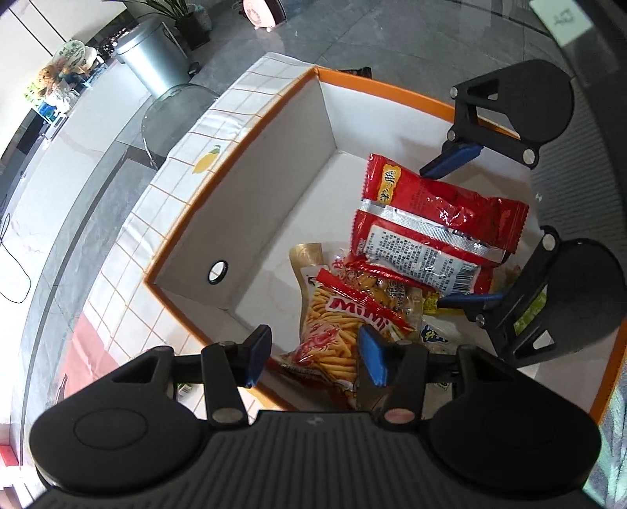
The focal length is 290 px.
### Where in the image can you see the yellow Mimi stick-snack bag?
(333, 333)

